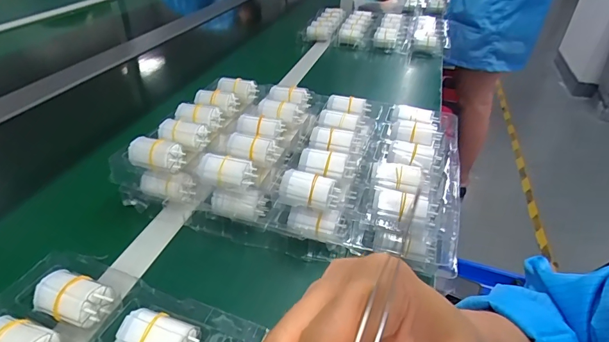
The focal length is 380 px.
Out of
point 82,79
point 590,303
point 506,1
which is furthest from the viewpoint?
point 82,79

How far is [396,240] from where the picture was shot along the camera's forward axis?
0.399 meters

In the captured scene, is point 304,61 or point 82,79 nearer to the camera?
point 304,61

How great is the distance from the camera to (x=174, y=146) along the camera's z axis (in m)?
0.454

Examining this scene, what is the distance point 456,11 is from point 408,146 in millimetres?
899

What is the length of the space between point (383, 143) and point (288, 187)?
0.560ft

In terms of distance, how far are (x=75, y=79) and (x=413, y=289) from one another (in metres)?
1.978

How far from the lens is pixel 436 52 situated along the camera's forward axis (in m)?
0.979

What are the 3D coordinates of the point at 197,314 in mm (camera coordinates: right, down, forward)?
(-101, 136, 358)

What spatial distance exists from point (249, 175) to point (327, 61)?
726 mm

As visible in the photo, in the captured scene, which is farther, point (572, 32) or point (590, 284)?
point (572, 32)

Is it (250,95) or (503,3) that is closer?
(250,95)

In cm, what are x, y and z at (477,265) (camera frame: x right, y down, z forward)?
(33.9, 18.5, 73.8)

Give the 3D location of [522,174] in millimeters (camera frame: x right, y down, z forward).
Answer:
(959, 15, 1657)

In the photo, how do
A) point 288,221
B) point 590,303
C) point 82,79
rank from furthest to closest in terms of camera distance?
1. point 82,79
2. point 288,221
3. point 590,303

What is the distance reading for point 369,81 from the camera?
1.072m

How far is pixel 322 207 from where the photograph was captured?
40.6 centimetres

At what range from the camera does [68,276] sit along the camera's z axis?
1.153 ft

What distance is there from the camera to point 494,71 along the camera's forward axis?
52.04 inches

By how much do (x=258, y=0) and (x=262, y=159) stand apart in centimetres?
212.2

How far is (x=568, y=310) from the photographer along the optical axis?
245 millimetres

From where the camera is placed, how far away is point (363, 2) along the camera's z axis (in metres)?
1.241

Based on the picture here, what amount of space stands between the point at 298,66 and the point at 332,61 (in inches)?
4.56
